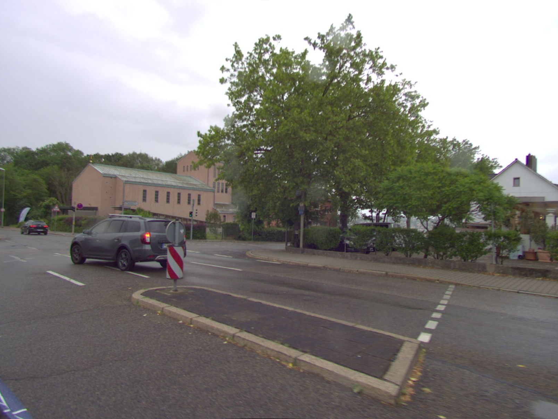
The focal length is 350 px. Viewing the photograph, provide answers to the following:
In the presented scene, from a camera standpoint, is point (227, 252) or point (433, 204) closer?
point (433, 204)

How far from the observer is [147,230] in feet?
31.3

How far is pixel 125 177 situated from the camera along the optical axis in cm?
6415

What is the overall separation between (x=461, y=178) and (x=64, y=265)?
42.5 feet

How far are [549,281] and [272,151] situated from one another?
42.8 ft

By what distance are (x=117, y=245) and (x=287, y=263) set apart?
6766 millimetres

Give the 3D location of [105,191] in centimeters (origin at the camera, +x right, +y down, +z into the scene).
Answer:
(-3157, -319, 6222)

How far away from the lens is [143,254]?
31.1ft

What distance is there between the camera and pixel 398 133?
18.0 m

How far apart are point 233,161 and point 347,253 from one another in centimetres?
764

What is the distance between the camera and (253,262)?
14.4 meters

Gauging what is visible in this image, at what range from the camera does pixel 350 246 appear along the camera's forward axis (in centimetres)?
1527

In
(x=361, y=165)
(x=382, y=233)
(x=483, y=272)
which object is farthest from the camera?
(x=361, y=165)

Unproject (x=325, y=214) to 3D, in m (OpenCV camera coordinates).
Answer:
(3.23, 0.37, 24.66)

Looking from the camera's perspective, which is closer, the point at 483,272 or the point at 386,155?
the point at 483,272

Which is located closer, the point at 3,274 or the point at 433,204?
the point at 3,274

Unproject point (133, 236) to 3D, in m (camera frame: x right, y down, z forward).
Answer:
(-4.09, 0.74, 9.61)

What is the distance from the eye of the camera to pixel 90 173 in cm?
6537

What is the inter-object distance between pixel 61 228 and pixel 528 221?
159 ft

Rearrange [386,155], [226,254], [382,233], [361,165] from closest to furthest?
1. [382,233]
2. [361,165]
3. [226,254]
4. [386,155]

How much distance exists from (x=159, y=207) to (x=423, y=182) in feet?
203

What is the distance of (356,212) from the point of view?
32.4 metres

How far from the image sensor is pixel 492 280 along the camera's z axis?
10045 millimetres
